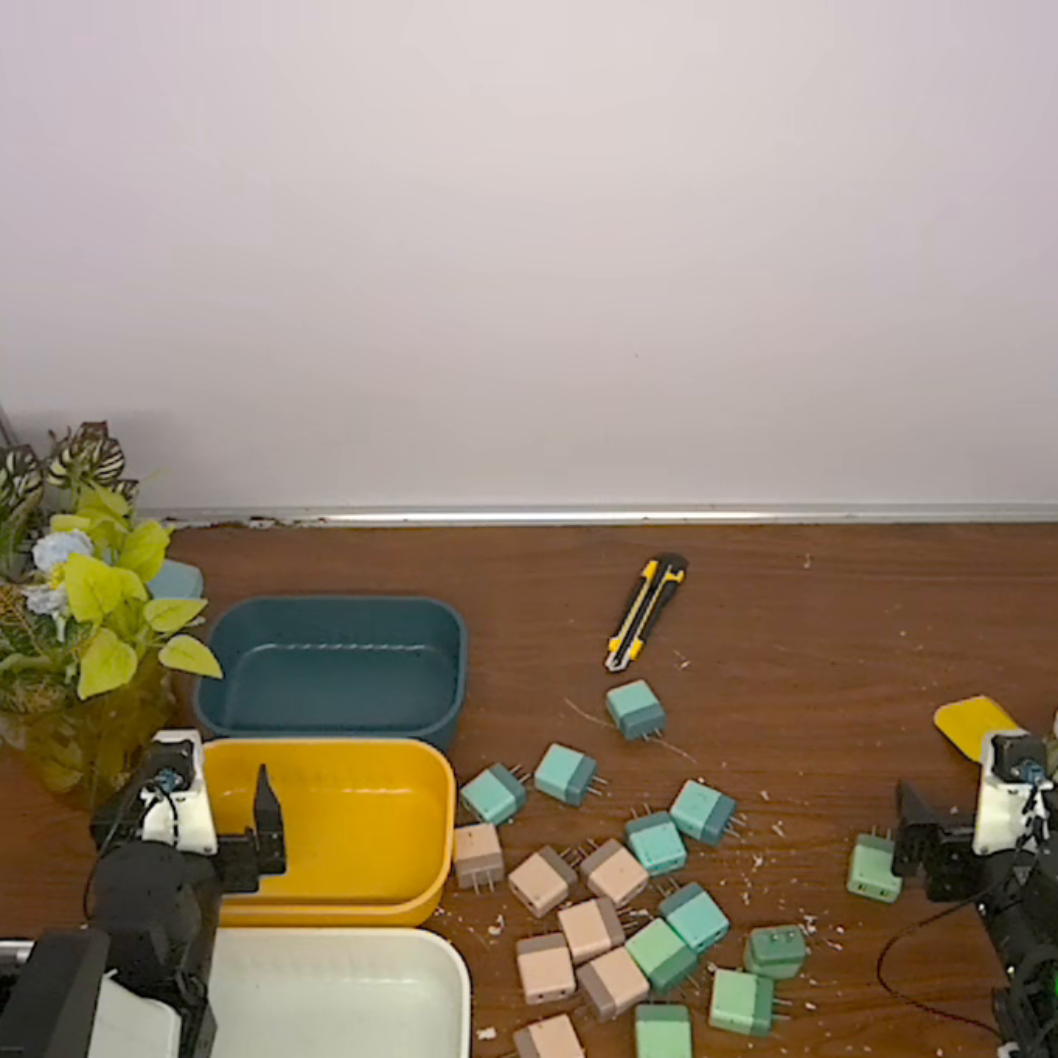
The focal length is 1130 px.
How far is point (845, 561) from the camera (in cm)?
120.4
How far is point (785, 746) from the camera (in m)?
1.051
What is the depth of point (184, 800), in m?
0.791
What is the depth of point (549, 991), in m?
0.884
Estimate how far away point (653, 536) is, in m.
1.220
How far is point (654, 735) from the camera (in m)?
1.036
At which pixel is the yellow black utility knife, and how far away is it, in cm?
(659, 580), 115.6 cm
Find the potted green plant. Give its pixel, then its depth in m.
(42, 591), 0.826 m
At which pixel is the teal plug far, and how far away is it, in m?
(637, 709), 1.044 m
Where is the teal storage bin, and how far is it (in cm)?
(285, 664), 110.5 cm
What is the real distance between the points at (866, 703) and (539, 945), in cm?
40.5
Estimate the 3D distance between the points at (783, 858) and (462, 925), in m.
0.284
